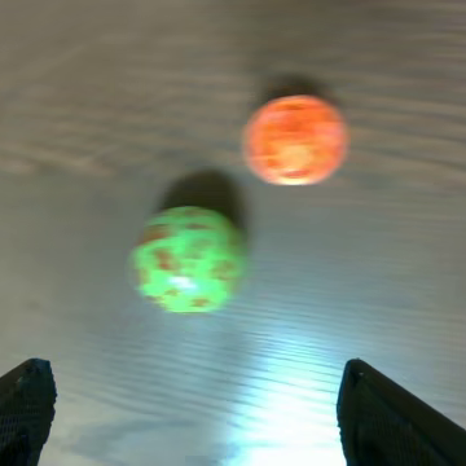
**Question:** find the forward offset of the orange toy from the fingertips along the tool axis
**Answer:** Approximately 176 millimetres

**Question:** To center the orange toy on the gripper's axis, what sideways and vertical motion is required?
**Answer:** Right 63 millimetres, up 18 millimetres

**Question:** fingers to the green ball how far
**Answer:** Approximately 136 millimetres

